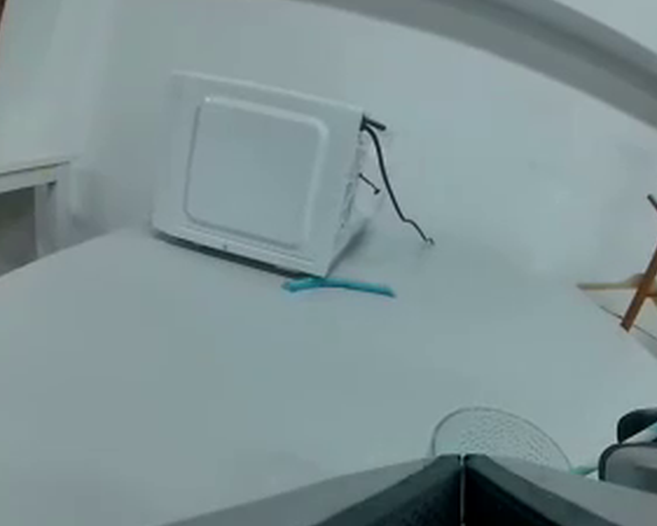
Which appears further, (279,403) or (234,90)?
(234,90)

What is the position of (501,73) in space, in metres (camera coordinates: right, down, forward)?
(0.452, -0.557, 0.857)

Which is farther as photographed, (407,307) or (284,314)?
(407,307)

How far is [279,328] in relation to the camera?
40.7 cm

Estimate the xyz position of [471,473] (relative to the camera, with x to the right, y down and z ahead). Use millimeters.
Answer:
(38, 62, 87)

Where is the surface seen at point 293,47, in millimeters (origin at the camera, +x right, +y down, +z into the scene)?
(-133, -621, 993)

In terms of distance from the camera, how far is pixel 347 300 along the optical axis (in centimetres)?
50.0

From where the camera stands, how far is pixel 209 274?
503mm

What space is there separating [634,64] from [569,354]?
3.134 ft

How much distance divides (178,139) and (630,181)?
1167 mm

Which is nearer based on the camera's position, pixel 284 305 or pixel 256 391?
pixel 256 391

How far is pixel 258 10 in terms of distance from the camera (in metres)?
0.991

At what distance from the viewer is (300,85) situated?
1.012 metres

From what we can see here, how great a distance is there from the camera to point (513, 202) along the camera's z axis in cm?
93.3

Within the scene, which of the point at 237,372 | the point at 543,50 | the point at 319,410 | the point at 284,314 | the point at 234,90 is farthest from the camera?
the point at 543,50

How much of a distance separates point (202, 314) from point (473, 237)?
82.3 centimetres

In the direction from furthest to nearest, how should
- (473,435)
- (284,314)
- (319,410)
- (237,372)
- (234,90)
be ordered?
(234,90) > (284,314) > (237,372) > (319,410) > (473,435)

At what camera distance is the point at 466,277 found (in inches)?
27.73

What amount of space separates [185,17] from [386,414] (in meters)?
1.293

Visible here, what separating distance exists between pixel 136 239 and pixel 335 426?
1.478 ft

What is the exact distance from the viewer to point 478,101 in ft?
2.938

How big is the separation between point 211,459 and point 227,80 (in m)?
0.452

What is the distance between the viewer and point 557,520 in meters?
0.053
